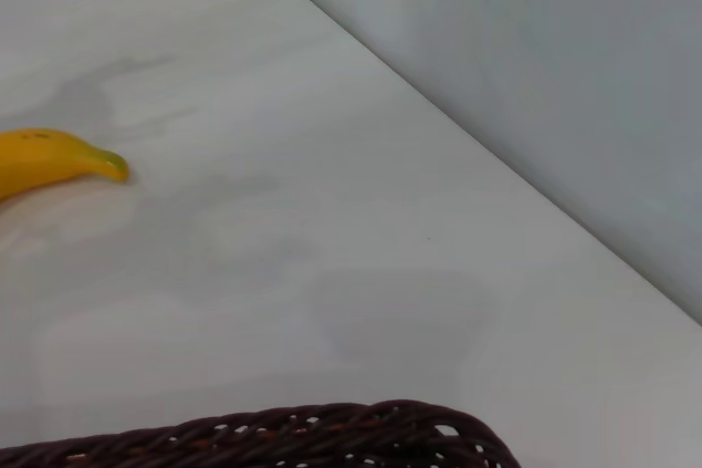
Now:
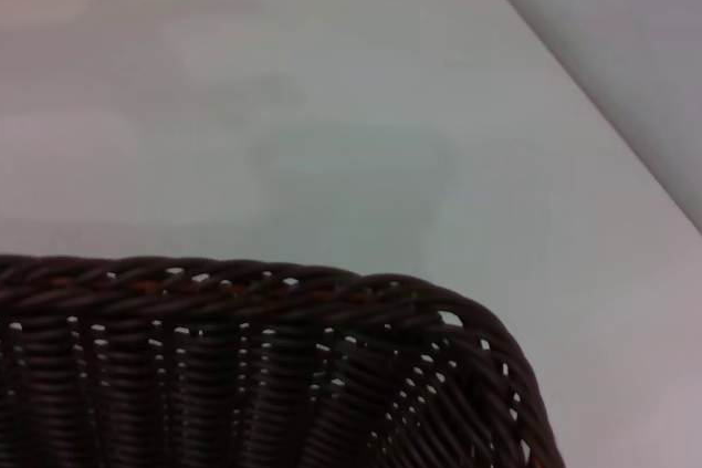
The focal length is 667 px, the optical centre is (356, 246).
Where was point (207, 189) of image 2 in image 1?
[247, 347]
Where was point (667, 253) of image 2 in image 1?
[666, 335]
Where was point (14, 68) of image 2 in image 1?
[81, 274]
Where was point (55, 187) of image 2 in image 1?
[123, 367]
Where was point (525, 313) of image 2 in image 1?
[543, 412]
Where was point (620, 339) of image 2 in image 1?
[636, 422]
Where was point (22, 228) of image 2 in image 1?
[100, 407]
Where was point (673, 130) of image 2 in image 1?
[644, 225]
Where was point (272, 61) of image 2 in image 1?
[289, 228]
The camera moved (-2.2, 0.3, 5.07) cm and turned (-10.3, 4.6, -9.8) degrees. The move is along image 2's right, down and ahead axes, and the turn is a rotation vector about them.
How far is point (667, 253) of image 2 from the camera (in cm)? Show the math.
Match in image 1: (666, 335)
Lens distortion: small
Without the rotation = (666, 335) rotated by (10.3, -4.6, 9.8) degrees = (591, 259)
Shift in x = 591 - 667 = -76 px
Pixels from centre = 591 - 356 = 235 px
Depth = (focal length × move right - pixels from centre × move ahead) / shift = (667 × (-2.2) - 235 × 5.07) / (-76) = (-1467.4 - 1191.45) / (-76) = -2658.85 / (-76) = 35.0 cm
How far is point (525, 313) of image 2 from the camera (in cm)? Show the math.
Match in image 1: (543, 412)
Lens distortion: small
Without the rotation = (543, 412) rotated by (10.3, -4.6, 9.8) degrees = (462, 311)
Shift in x = 462 - 525 = -63 px
Pixels from centre = 462 - 356 = 106 px
Depth = (focal length × move right - pixels from centre × move ahead) / shift = (667 × (-2.2) - 106 × 5.07) / (-63) = (-1467.4 - 537.42) / (-63) = -2004.82 / (-63) = 31.8 cm
